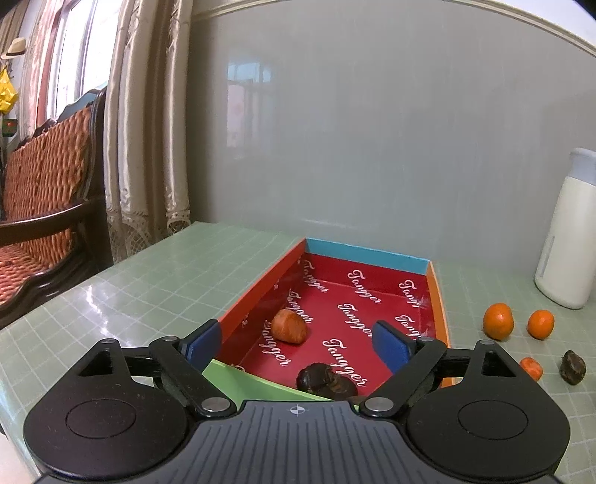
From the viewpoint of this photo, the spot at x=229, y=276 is 370 mm away.
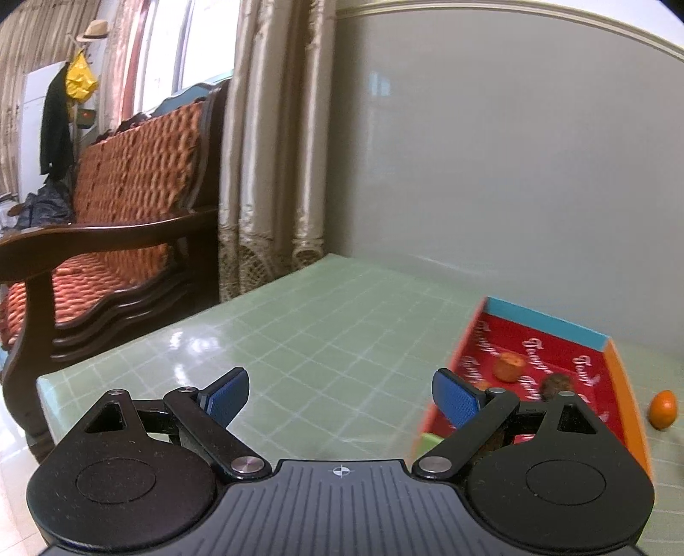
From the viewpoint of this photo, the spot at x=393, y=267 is 606 mm away.
